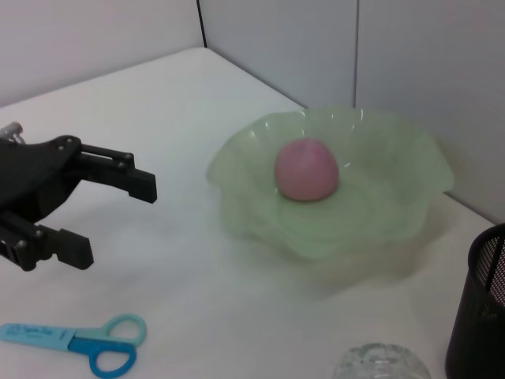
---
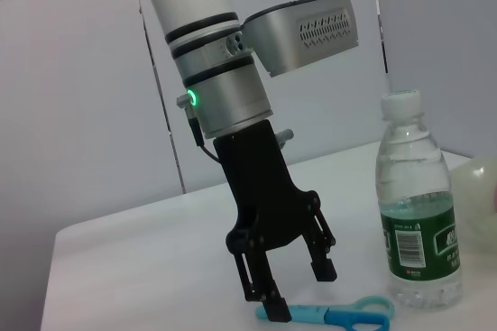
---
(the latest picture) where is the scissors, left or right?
right
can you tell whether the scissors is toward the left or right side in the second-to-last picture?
left
